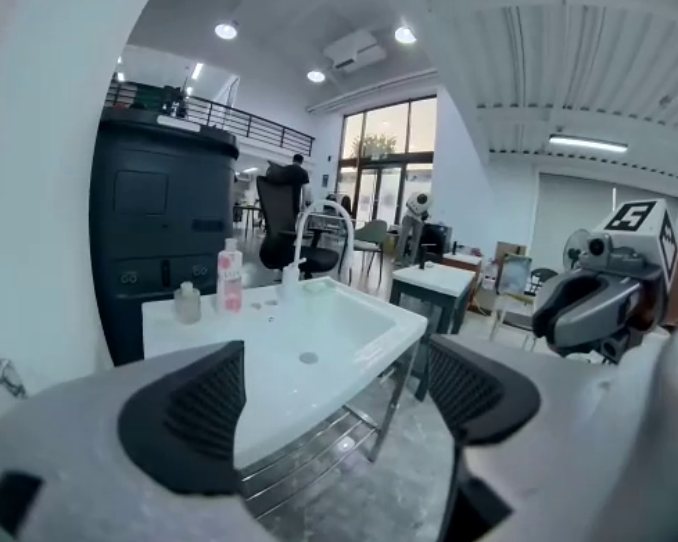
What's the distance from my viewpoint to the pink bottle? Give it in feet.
1.7
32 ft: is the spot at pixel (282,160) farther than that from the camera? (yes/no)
No
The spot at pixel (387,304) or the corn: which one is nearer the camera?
Not in view
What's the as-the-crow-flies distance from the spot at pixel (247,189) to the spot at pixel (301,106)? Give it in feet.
11.3
